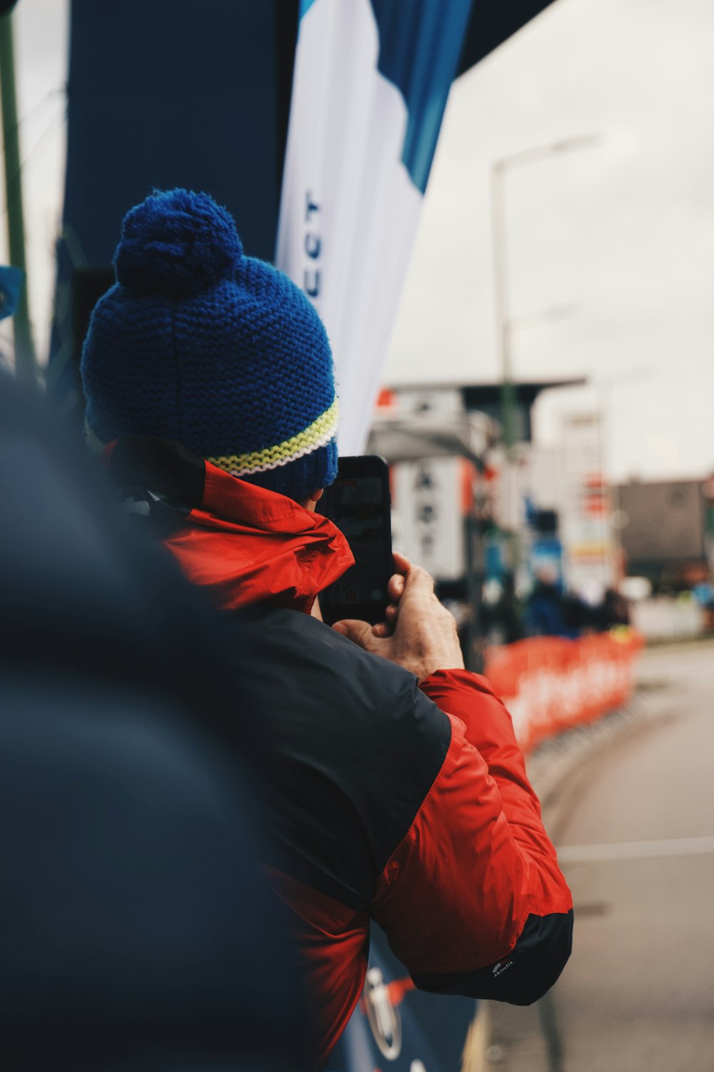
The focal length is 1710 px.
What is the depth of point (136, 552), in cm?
103.9
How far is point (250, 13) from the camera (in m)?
2.565
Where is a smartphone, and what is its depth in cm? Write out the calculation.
Pixel: (362, 536)
Opposite edges: (358, 617), (362, 454)
Span in pixels = sqrt((362 - 358)^2 + (617 - 454)^2) = 163 px
True span: about 16.7 cm
Distance from the camera = focal length * true span / span in pixels = 1710 * 16.7 / 163 = 175.2 cm
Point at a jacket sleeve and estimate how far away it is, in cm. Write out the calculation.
Pixel: (478, 863)
Opposite edges: (468, 673), (484, 995)
Span in pixels = sqrt((484 - 468)^2 + (995 - 673)^2) = 322 px
True span: about 27.6 cm
Distance from the camera = focal length * true span / span in pixels = 1710 * 27.6 / 322 = 146.6 cm
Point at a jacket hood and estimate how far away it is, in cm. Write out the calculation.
Pixel: (228, 527)
Opposite edges: (104, 456), (327, 584)
Span in pixels = sqrt((327 - 104)^2 + (584 - 456)^2) = 257 px
True span: about 20.4 cm
Distance from the camera = focal length * true span / span in pixels = 1710 * 20.4 / 257 = 135.7 cm
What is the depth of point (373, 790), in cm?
136.1
